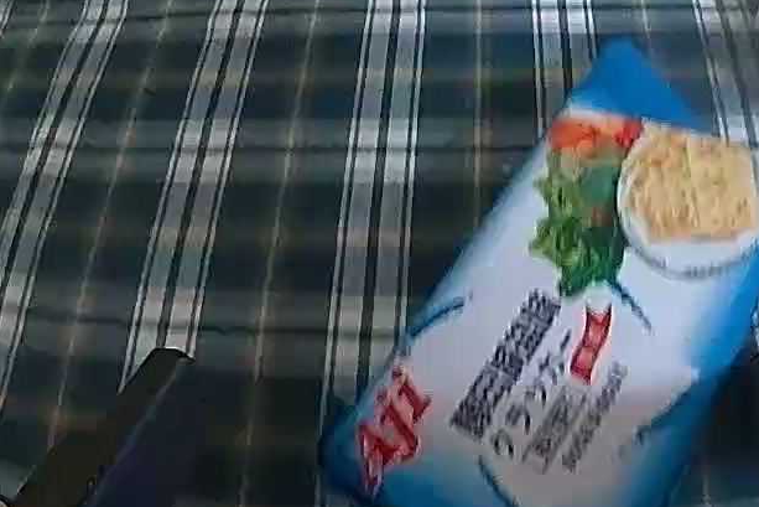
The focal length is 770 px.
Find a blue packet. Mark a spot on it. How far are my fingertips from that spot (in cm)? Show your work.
Where the fingertips would meet: pixel (477, 346), depth ~ 13.1 cm
Blue packet: pixel (531, 419), depth ~ 10.3 cm
Ahead = object depth - fingertip depth = 10.3 - 13.1 = -2.8 cm
Right of the fingertips ~ 0.8 cm
Down from the fingertips ~ 0.4 cm
Total distance = sqrt(ahead**2 + right**2 + down**2) = sqrt((-2.8)**2 + 0.8**2 + 0.4**2) = 2.9 cm
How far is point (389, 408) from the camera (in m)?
0.104
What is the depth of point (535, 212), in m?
0.122
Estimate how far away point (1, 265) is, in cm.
13.7
